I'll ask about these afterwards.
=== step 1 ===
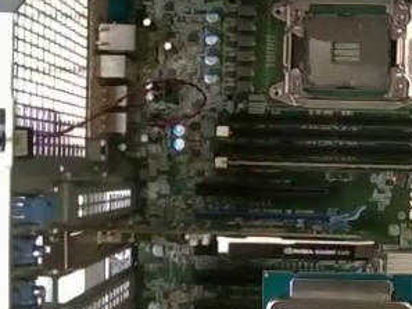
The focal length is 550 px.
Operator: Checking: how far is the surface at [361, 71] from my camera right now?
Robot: 36.3 centimeters
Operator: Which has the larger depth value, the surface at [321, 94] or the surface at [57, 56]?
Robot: The surface at [321, 94]
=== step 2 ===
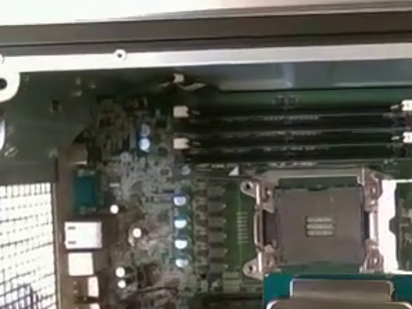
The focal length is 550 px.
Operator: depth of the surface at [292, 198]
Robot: 36.2 centimeters
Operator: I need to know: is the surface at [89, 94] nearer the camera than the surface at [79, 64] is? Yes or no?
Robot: No
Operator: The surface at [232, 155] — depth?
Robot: 37.0 centimeters
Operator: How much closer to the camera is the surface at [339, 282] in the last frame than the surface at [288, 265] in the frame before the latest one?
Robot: 21.3 centimeters
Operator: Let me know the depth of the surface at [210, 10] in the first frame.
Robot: 38.5 centimeters
